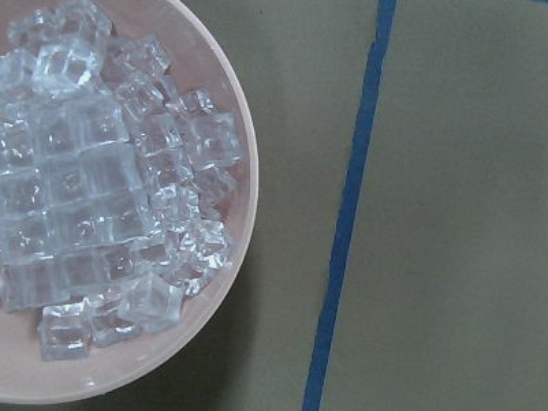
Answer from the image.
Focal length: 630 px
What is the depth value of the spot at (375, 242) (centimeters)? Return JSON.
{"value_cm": 36.6}

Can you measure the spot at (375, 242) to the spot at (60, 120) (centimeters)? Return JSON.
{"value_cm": 18.1}

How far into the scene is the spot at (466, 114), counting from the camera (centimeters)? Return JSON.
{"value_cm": 36.4}

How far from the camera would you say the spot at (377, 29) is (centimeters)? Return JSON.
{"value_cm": 37.1}

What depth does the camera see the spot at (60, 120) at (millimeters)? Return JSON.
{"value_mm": 324}

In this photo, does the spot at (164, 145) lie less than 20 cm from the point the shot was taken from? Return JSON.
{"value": false}

